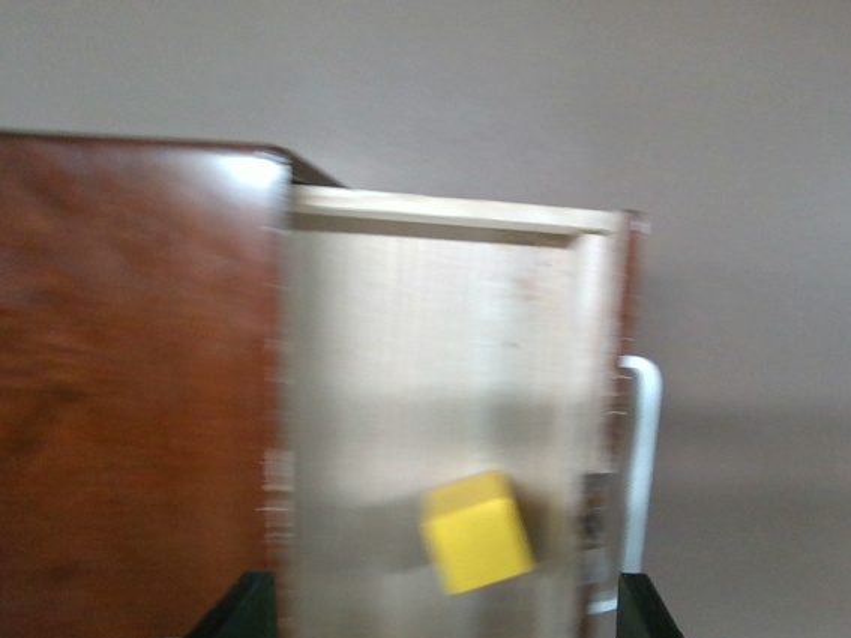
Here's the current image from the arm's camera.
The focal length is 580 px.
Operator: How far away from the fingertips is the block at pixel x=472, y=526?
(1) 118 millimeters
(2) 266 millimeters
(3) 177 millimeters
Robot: 3
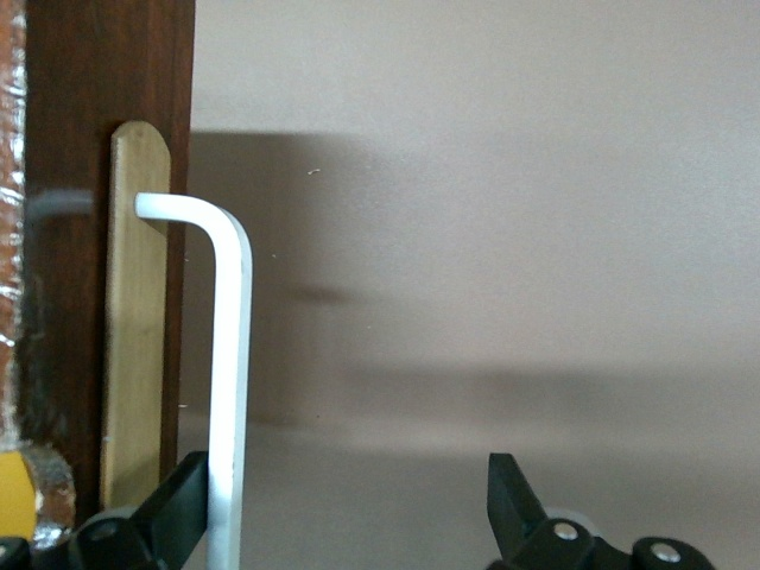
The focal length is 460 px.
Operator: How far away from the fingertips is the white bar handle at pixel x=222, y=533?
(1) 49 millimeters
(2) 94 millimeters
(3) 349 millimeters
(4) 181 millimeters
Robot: 1
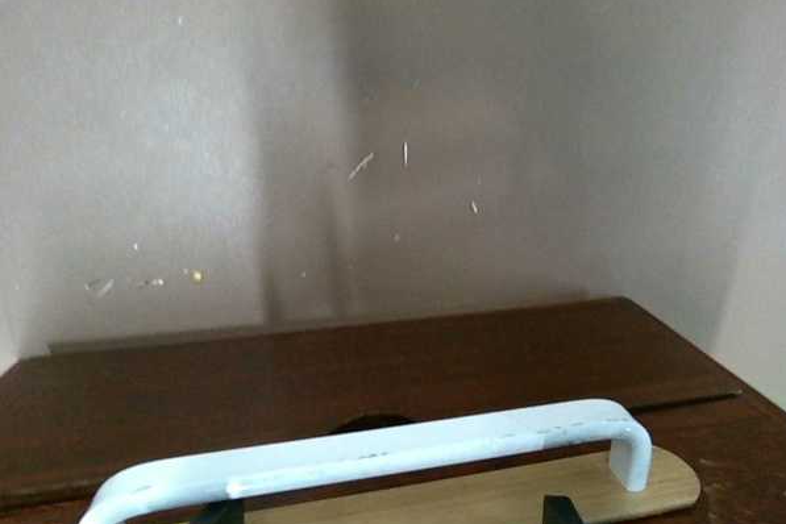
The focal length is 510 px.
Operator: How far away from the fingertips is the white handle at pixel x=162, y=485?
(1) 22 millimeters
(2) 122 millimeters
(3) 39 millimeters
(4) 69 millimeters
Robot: 4
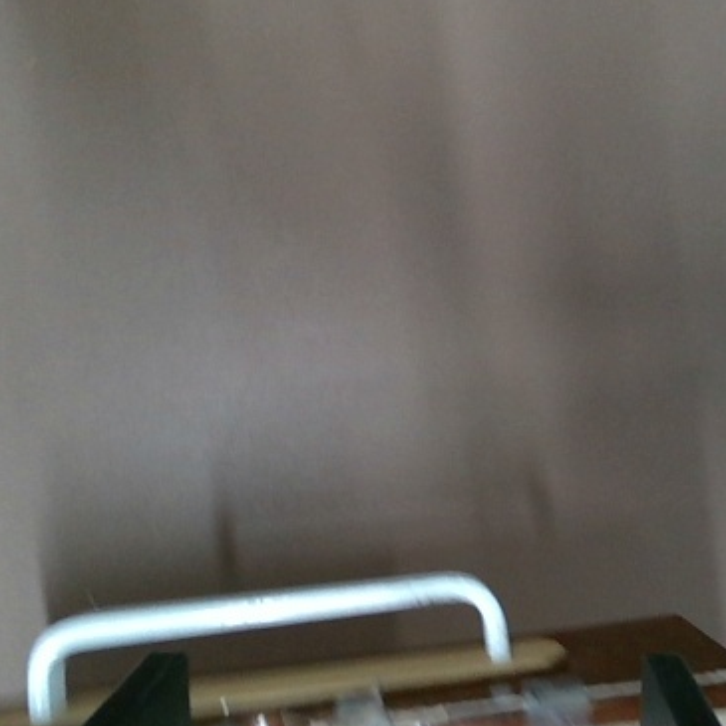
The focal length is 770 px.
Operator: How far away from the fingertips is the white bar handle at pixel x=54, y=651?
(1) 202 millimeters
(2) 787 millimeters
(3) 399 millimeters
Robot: 1
